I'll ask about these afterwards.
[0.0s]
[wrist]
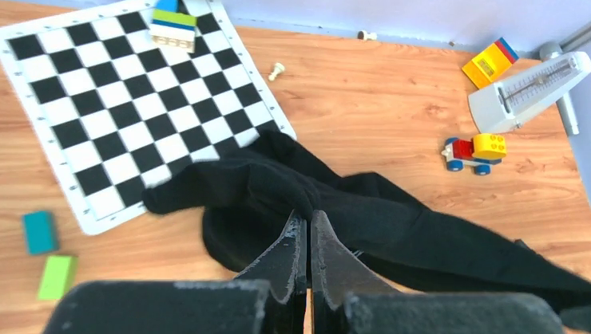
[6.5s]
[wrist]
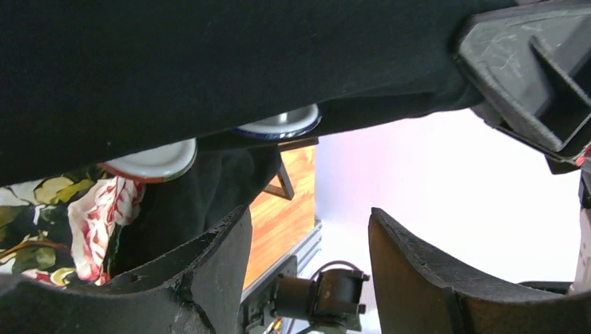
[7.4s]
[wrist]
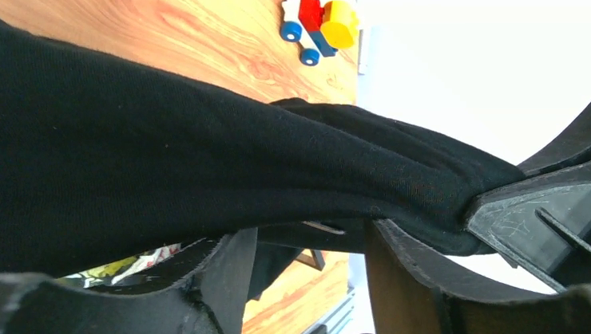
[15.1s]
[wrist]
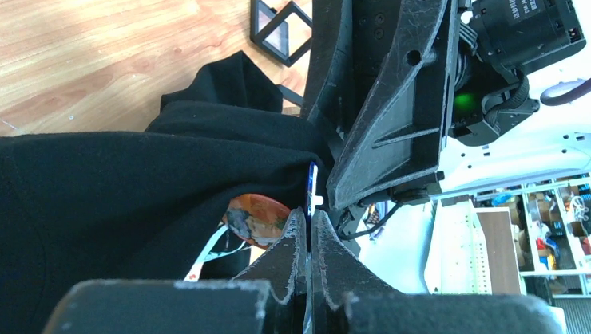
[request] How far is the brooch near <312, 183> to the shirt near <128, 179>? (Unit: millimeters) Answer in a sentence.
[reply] distance from the brooch near <312, 183> to the shirt near <128, 179> is roughly 81 millimeters
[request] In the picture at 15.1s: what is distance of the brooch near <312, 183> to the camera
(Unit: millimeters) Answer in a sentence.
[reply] The brooch near <312, 183> lies at roughly 153 millimeters from the camera.
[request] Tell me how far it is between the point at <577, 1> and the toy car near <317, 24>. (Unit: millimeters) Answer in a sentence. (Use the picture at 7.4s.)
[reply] The direct distance between the point at <577, 1> and the toy car near <317, 24> works out to 590 millimeters.
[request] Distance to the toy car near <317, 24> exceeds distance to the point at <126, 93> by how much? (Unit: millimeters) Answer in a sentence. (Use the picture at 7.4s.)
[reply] How much farther the toy car near <317, 24> is than the point at <126, 93> from the camera: 342 millimeters.
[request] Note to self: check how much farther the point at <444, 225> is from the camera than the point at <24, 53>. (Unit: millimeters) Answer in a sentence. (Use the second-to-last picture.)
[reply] Subtracting the depth of the point at <24, 53> from that of the point at <444, 225> gives 36 millimeters.
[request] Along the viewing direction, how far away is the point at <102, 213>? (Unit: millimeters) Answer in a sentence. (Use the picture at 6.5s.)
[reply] The image puts the point at <102, 213> at a depth of 176 millimeters.
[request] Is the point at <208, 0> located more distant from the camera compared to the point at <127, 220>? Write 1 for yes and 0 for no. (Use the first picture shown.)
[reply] 1
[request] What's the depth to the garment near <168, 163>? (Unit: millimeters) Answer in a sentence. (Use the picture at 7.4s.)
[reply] In camera coordinates, the garment near <168, 163> has a depth of 115 millimeters.
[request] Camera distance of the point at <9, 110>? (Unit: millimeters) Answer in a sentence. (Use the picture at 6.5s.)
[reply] In camera coordinates, the point at <9, 110> has a depth of 85 millimeters.
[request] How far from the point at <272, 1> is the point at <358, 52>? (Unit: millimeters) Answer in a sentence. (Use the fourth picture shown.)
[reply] Going straight from the point at <358, 52> to the point at <272, 1> covers 376 millimeters.
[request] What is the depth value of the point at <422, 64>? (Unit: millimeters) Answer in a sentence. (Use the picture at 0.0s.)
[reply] The point at <422, 64> has a depth from the camera of 714 millimeters.
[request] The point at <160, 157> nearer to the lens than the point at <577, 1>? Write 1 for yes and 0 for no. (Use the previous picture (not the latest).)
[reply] 1
